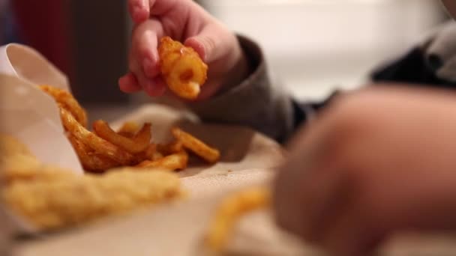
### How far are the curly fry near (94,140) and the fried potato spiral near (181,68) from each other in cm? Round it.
7

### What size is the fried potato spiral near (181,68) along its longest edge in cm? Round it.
4

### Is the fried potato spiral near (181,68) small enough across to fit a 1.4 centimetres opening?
No.

